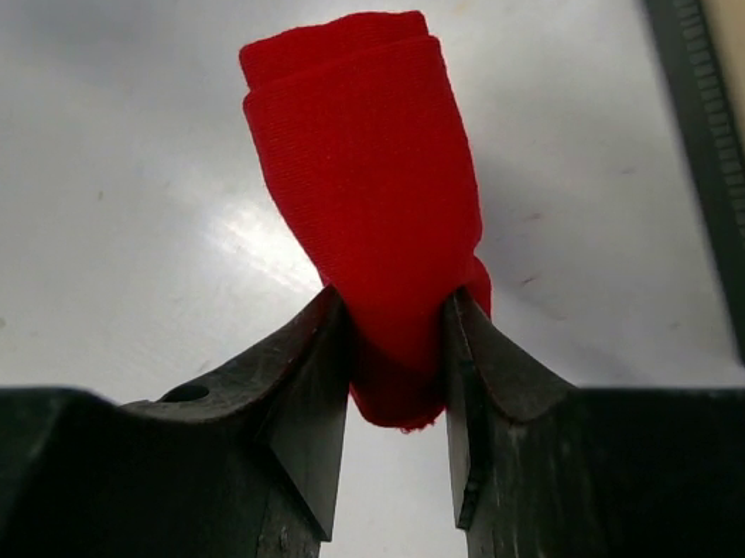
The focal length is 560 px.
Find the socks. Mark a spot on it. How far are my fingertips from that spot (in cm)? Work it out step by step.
Where the fingertips would meet: at (397, 291), depth ~ 14.9 cm
Socks: at (364, 197), depth ~ 11.2 cm
Forward = object depth - fingertip depth = 11.2 - 14.9 = -3.7 cm
Right of the fingertips ~ -0.5 cm
Down from the fingertips ~ -2.3 cm
Total distance = sqrt(forward**2 + right**2 + down**2) = sqrt((-3.7)**2 + (-0.5)**2 + (-2.3)**2) = 4.4 cm
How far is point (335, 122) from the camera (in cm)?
11.0
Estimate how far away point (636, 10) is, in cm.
21.8
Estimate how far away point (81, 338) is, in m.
0.261
